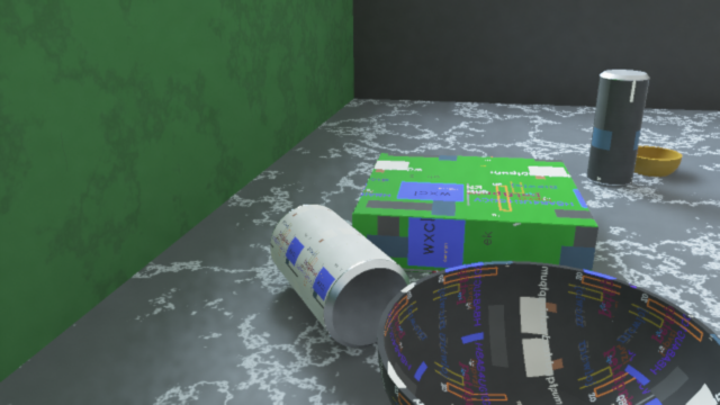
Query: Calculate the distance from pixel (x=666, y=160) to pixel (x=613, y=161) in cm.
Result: 8.5 centimeters
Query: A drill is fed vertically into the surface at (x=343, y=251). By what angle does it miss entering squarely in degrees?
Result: 14°
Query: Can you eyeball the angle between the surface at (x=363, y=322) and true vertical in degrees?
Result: 0°
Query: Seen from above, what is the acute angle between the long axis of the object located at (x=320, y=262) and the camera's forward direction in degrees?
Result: 26°
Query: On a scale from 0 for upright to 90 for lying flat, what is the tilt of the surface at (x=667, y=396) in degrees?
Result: 41°
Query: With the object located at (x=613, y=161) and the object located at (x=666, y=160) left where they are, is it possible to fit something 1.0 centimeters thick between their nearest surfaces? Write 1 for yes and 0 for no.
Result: 1
